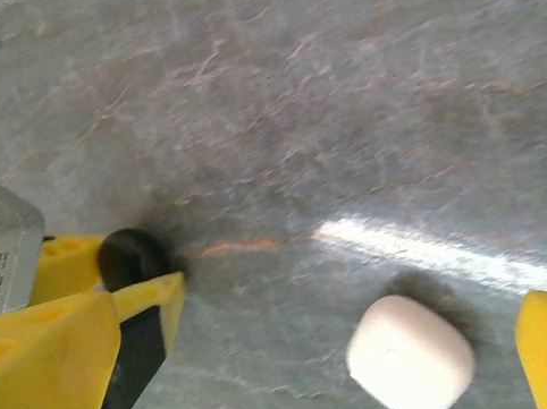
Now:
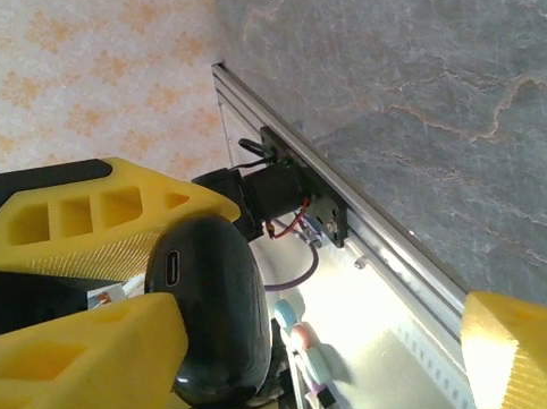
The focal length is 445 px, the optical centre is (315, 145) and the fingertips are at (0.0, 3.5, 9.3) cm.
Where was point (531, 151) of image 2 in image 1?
[198, 315]
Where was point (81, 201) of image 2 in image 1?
out of view
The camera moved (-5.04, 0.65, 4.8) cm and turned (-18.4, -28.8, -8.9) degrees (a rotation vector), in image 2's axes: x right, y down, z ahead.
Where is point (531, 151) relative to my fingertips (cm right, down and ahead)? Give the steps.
Same point in image 1: (198, 315)
Lens distortion: small
Without the rotation = (198, 315) rotated by (18.4, 28.8, 8.9) degrees = (415, 160)
Parallax in x = 415 - 531 = -116 px
Pixels from centre = 415 - 315 = 100 px
Depth = (focal length * move right - pixels from centre * move ahead) / parallax = (445 * (-5.04) - 100 * 4.8) / (-116) = (-2242.8 - 480) / (-116) = -2722.8 / (-116) = 23.5 cm
Right of the camera = (x - centre x) * depth / focal length = (531 - 315) * 23.5 / 445 = 11.4 cm
Down from the camera = (y - centre y) * depth / focal length = (151 - 145) * 23.5 / 445 = 0.3 cm
Offset = (right, down, depth) - fingertips = (11.4, 0.3, 23.5) - (0.0, 3.5, 9.3) = (11.4, -3.2, 14.2) cm
Would the fingertips close on that exact spot? no
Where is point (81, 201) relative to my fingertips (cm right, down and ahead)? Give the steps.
Same point in image 1: out of view, so can't triangulate
Depth: about 12.0 cm
Right of the camera = (x - centre x) * depth / focal length = (81 - 315) * 12.0 / 445 = -6.3 cm
Down from the camera = (y - centre y) * depth / focal length = (201 - 145) * 12.0 / 445 = 1.5 cm
Offset = (right, down, depth) - fingertips = (-6.3, 1.5, 12.0) - (0.0, 3.5, 9.3) = (-6.3, -2.0, 2.7) cm
Would the fingertips close on that exact spot? no
